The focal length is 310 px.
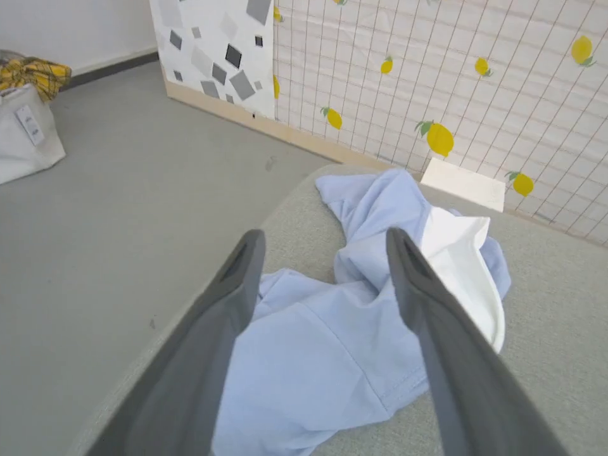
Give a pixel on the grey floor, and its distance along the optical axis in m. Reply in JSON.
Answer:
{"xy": [68, 254], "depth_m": 0.776}

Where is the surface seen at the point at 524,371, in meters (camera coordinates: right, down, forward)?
(0.190, 0.124, 0.259)

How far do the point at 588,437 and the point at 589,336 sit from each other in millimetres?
101

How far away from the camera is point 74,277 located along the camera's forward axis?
0.73 m

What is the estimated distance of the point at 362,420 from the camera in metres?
0.22

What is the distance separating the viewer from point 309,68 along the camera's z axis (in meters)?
0.94

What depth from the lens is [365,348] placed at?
0.22 metres

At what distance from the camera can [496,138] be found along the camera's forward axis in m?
0.80

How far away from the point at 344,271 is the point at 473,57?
727 mm

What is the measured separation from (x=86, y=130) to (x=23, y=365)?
90.0 centimetres

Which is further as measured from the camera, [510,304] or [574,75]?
[574,75]

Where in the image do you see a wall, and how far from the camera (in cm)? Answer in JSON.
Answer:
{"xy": [544, 94], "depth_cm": 68.9}

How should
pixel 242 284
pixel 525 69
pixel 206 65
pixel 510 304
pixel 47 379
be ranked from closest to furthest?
1. pixel 242 284
2. pixel 510 304
3. pixel 47 379
4. pixel 525 69
5. pixel 206 65

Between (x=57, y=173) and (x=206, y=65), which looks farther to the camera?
(x=206, y=65)

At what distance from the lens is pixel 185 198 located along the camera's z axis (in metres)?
0.94

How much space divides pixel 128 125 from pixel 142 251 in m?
0.67

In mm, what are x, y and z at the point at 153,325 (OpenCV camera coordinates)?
(-319, 206, 668)

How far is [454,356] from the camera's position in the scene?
63 mm

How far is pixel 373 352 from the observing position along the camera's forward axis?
8.74 inches
